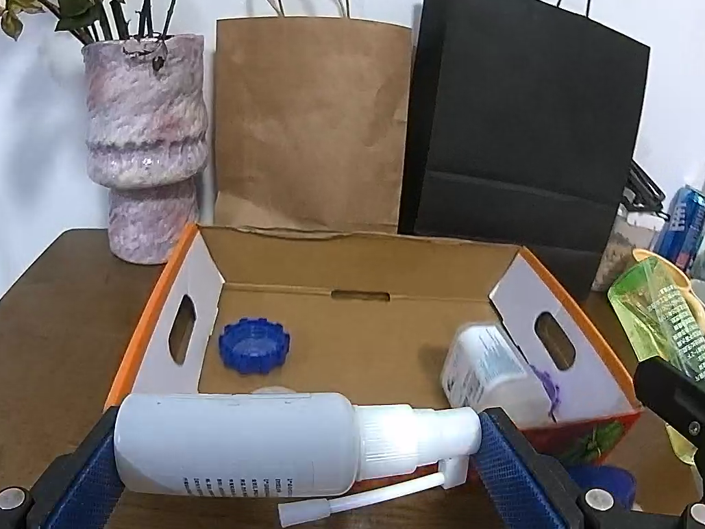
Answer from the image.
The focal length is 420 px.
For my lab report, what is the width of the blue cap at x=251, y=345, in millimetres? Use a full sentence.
The span of the blue cap at x=251, y=345 from edge to edge is 53 millimetres.
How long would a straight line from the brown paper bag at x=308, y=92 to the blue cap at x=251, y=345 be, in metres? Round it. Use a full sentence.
The segment joining the brown paper bag at x=308, y=92 and the blue cap at x=251, y=345 has a length of 0.25 metres.
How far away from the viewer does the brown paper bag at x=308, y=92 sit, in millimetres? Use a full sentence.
The brown paper bag at x=308, y=92 sits 389 millimetres from the camera.
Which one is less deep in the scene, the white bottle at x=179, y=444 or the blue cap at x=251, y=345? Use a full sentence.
Comparing how far the white bottle at x=179, y=444 and the blue cap at x=251, y=345 are from the camera, the nearer is the white bottle.
